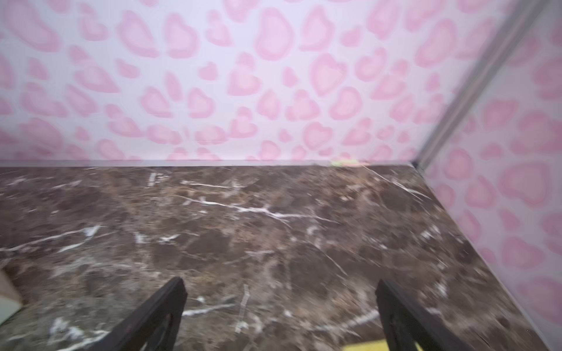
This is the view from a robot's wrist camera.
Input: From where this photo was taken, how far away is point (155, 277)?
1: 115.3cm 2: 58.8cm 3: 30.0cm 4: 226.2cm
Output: 3
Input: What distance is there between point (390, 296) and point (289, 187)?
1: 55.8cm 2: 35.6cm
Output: 2
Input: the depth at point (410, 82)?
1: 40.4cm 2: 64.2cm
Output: 1
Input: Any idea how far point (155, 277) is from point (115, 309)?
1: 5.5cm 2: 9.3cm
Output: 1
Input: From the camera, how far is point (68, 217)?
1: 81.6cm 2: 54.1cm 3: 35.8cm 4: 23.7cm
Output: 3
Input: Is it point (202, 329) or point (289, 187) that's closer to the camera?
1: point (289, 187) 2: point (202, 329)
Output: 2
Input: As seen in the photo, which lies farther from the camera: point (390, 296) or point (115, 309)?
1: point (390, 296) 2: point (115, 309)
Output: 2
